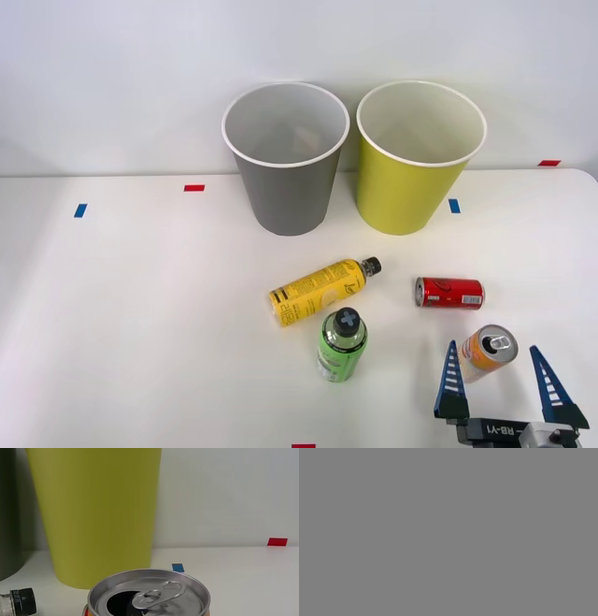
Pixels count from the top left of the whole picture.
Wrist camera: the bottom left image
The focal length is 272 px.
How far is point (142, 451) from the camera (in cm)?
34.1
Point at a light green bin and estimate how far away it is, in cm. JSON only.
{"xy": [93, 498], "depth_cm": 34.2}
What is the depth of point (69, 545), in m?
0.373
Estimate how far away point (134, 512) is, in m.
0.373
